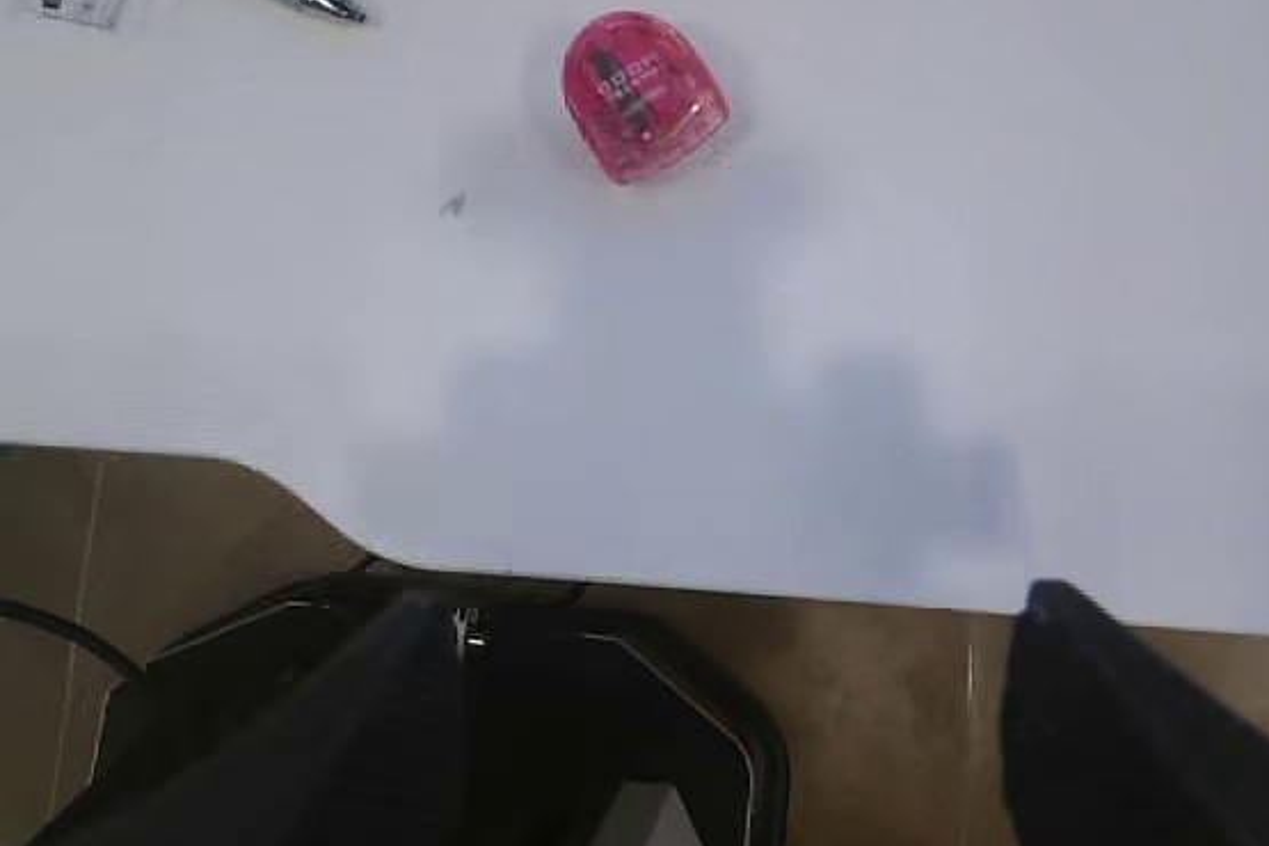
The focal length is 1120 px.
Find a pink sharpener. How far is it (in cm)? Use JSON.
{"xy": [645, 99], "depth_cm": 28.7}
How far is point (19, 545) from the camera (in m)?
1.088
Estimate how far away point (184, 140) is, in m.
0.311
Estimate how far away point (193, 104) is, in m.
0.312
